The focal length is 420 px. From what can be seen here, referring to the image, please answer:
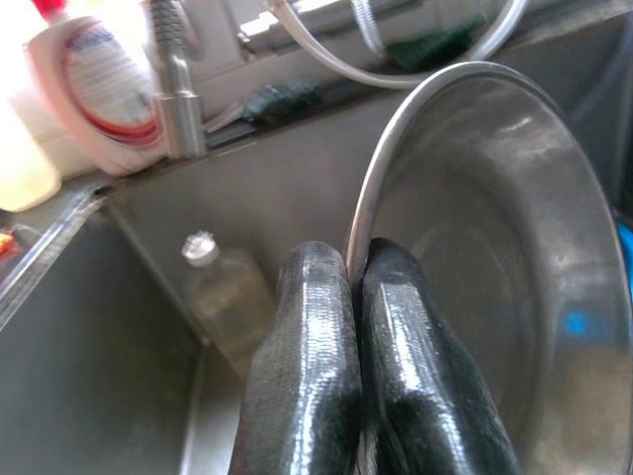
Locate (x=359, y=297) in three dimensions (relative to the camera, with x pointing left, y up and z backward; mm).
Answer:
(-9, -13, -85)

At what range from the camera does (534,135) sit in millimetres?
164

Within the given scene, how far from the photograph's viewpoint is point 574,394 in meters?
0.174

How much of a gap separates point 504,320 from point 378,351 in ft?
0.447

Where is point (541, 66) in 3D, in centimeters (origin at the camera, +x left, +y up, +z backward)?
(-20.1, 15.3, -35.5)

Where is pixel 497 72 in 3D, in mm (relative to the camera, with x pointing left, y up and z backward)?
(-59, 54, -130)

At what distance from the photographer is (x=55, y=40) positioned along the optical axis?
32.3 cm

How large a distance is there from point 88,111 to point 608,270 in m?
0.389

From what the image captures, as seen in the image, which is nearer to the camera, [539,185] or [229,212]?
[539,185]

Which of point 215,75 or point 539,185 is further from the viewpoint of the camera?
point 215,75

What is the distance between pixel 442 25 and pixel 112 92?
29.9 centimetres

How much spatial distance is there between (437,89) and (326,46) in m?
0.269

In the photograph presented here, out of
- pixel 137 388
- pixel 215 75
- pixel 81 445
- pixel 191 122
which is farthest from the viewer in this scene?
pixel 215 75

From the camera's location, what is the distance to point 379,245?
3.77 inches

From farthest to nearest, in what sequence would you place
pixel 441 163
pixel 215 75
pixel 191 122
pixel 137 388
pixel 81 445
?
pixel 215 75
pixel 137 388
pixel 81 445
pixel 191 122
pixel 441 163

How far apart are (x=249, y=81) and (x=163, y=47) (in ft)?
0.634

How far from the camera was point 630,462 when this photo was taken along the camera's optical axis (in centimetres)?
15.6

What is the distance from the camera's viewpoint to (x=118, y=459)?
29.5 cm

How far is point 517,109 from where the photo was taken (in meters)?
0.152

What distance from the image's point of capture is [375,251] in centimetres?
9.4

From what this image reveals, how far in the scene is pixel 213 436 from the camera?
1.270ft

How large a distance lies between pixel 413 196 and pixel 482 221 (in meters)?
0.042

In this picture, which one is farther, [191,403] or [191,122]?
[191,403]
